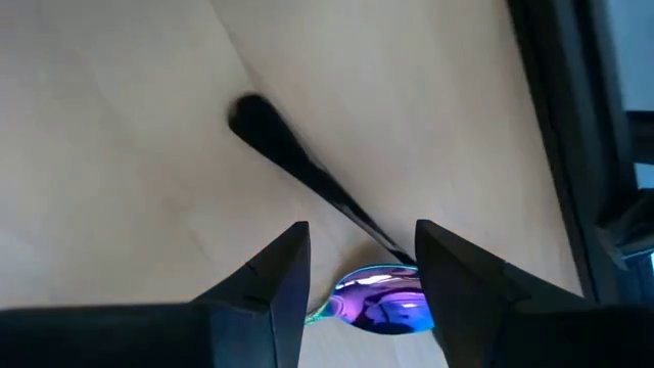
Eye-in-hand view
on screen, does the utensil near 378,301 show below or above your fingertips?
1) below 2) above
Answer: 1
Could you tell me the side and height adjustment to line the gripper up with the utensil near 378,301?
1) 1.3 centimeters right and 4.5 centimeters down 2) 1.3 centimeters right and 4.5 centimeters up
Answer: 1
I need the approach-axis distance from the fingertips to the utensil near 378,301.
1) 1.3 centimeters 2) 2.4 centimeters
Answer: 2
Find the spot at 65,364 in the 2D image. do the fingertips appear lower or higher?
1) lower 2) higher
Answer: 2
